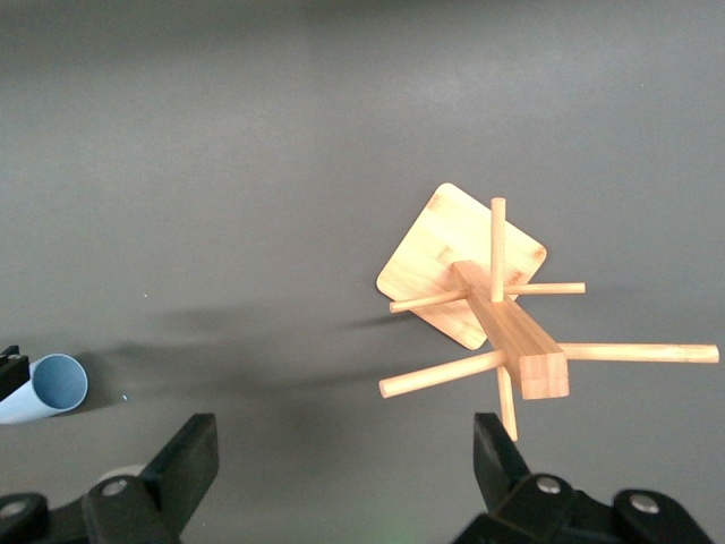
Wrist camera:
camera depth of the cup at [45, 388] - 58 centimetres
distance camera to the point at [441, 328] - 57 centimetres
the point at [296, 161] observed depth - 56 centimetres
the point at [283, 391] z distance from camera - 61 centimetres
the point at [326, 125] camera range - 55 centimetres
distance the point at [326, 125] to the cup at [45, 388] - 51 centimetres
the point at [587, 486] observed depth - 60 centimetres
